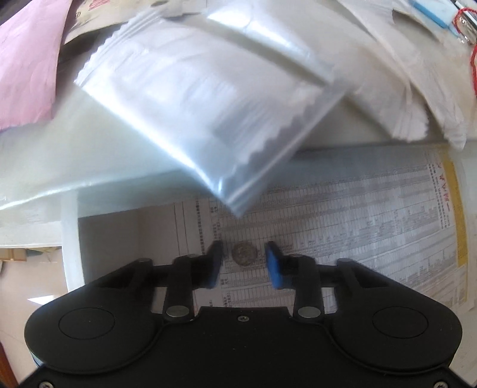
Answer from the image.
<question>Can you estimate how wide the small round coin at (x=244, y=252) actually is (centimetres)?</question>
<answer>2.1</answer>
